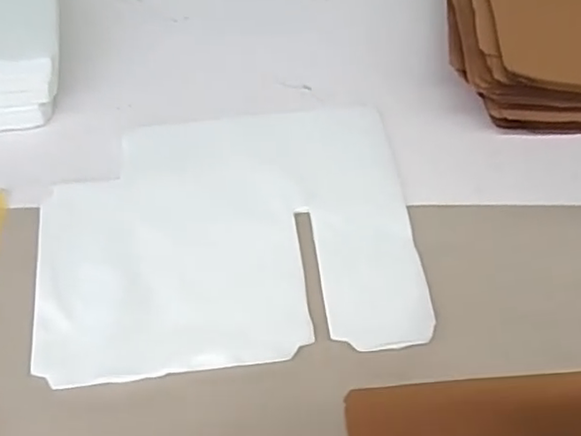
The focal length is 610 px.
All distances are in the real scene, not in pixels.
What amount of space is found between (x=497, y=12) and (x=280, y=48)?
0.159m

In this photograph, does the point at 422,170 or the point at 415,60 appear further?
the point at 415,60

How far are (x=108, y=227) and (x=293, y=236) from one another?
0.119 meters

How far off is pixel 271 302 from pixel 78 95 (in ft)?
0.733

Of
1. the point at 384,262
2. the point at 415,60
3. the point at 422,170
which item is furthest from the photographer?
the point at 415,60

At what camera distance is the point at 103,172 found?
0.414 m

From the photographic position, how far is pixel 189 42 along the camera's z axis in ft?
1.626

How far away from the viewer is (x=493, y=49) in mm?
421

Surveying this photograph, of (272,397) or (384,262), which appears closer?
(272,397)

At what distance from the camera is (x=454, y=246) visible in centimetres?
38.5

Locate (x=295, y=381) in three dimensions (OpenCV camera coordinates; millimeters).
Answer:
(3, 91, 338)

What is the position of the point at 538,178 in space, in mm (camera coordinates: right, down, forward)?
(164, -26, 426)

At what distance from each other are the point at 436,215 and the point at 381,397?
0.429 ft

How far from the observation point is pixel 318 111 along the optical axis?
45.1 cm

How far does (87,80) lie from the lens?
0.462 metres

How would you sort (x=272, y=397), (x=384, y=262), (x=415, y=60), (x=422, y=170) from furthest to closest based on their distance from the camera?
(x=415, y=60) → (x=422, y=170) → (x=384, y=262) → (x=272, y=397)

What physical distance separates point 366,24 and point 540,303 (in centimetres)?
26.3

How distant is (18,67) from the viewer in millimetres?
413

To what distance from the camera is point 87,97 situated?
45.2cm

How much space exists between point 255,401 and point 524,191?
0.743 ft

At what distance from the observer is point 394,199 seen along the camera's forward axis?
0.405 meters

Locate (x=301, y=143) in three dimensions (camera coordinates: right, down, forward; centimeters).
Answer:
(0.6, -5.1, 43.1)
